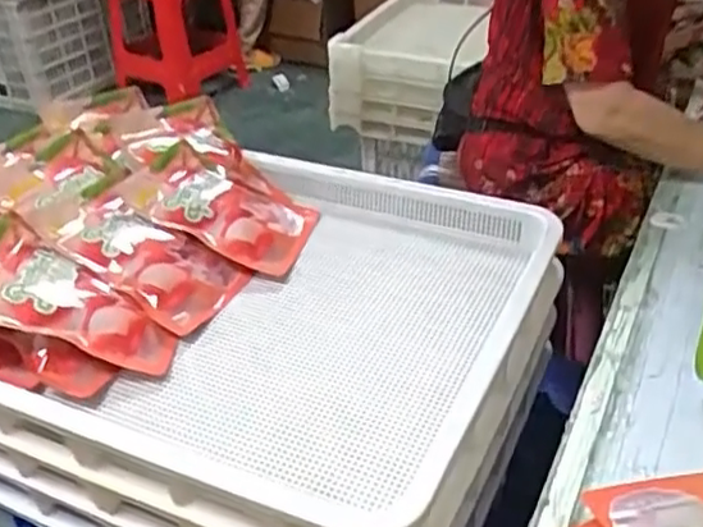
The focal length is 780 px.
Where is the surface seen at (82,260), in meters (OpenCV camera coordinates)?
(-0.281, -0.003, 0.826)

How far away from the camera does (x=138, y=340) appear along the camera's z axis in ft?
2.589

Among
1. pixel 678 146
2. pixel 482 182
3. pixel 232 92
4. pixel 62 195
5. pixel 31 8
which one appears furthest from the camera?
pixel 232 92

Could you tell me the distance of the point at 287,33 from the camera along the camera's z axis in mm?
2656

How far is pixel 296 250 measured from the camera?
933 millimetres

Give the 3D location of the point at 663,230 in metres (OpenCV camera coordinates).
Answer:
(0.355, -0.037, 0.868)

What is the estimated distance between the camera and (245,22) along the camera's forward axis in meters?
2.658

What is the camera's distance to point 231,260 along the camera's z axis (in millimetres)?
889

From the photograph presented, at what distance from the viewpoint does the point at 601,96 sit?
2.962 feet

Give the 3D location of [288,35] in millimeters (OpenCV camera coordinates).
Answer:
(-213, -779, 2658)

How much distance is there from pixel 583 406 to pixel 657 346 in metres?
0.111

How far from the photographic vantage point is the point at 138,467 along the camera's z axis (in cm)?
66.8

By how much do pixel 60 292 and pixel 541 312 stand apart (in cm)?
48.9

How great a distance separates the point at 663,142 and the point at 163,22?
1919 millimetres

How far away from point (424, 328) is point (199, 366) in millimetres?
237

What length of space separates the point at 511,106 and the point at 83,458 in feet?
2.375

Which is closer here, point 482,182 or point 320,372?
point 320,372

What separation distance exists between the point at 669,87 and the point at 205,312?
127.4 centimetres

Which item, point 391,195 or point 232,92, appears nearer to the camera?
point 391,195

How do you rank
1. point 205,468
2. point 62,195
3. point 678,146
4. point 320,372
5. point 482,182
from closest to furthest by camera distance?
1. point 205,468
2. point 320,372
3. point 62,195
4. point 678,146
5. point 482,182

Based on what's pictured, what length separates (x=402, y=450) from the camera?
66.7 cm

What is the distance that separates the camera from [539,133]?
1122mm
